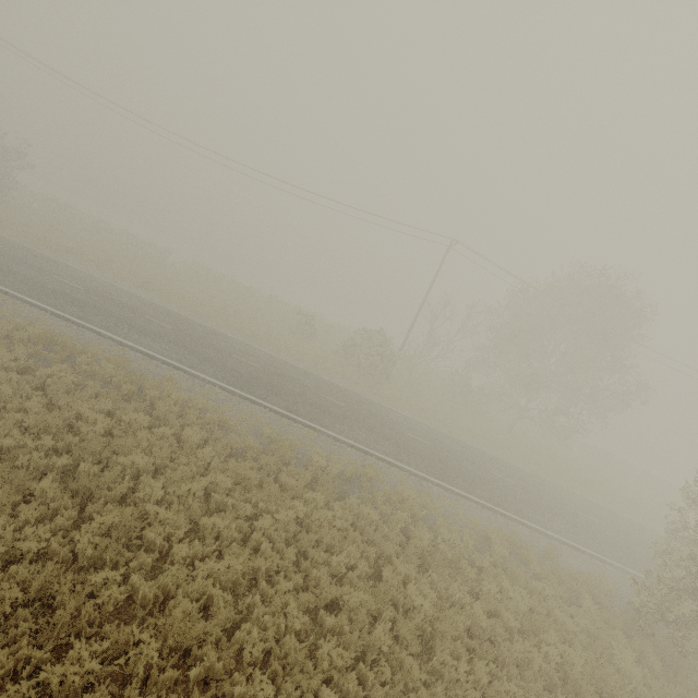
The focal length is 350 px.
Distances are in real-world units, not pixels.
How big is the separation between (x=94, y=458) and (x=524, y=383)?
26.2 meters

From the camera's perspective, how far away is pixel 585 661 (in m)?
8.98

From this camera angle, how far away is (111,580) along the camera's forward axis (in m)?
5.96

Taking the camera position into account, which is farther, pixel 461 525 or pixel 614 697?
pixel 461 525

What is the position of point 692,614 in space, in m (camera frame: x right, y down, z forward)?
(10.09, 7.81, 10.27)

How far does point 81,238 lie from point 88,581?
3266 cm

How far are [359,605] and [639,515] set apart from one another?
25809 millimetres

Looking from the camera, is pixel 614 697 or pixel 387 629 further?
pixel 614 697

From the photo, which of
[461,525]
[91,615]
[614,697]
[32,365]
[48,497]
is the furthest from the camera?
[461,525]

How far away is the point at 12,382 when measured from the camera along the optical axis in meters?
9.19

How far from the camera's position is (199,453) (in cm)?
1012

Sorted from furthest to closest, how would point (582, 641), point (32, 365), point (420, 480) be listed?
point (420, 480), point (32, 365), point (582, 641)

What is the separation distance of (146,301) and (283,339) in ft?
29.9

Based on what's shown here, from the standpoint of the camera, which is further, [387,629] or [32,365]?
[32,365]

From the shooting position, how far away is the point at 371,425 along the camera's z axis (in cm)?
1747

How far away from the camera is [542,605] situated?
1065 cm

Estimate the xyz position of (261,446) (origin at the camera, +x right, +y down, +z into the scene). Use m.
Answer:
(-3.04, 3.38, 12.09)

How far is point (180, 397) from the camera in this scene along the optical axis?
1189 centimetres

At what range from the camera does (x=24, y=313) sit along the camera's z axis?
45.0 feet

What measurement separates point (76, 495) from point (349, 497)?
7370 mm

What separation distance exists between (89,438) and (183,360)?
6885 millimetres

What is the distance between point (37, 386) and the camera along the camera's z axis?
1018cm
